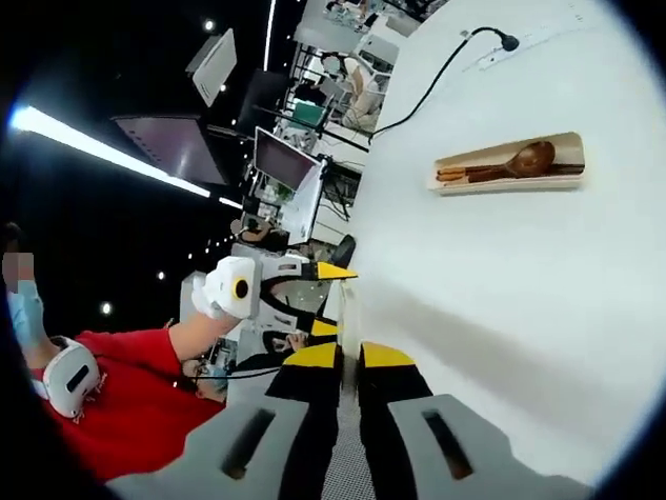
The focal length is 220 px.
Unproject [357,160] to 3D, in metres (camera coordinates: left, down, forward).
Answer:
(-0.238, -0.900, 2.106)

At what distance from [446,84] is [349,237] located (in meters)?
0.441

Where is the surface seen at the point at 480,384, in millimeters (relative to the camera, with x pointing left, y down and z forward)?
(-148, 141, 159)

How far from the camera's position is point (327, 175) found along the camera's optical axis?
65.1 cm

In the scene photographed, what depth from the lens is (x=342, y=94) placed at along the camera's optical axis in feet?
8.899

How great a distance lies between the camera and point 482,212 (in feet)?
0.730

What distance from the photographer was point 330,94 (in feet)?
9.705

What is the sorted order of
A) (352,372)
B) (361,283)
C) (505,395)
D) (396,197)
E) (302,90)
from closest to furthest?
(352,372), (505,395), (396,197), (361,283), (302,90)

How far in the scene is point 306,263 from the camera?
0.278 metres

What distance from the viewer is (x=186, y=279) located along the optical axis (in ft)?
12.495

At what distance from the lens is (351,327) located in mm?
113

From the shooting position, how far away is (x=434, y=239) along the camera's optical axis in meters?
0.299

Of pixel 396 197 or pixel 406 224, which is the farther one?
pixel 396 197

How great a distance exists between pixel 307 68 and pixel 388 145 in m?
5.407

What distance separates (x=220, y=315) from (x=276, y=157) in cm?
63.4

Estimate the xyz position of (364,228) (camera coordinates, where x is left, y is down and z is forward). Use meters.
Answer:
(-0.077, -0.052, 0.539)

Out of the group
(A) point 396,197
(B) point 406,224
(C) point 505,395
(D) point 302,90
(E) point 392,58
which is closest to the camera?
(C) point 505,395

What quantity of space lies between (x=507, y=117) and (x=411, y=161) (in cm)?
23.0

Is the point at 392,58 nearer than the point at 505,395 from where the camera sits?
No

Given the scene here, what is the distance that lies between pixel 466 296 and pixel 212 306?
0.990 ft

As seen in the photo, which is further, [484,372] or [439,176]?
[439,176]

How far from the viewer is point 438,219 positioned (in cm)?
30.0

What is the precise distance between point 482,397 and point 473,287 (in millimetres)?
125
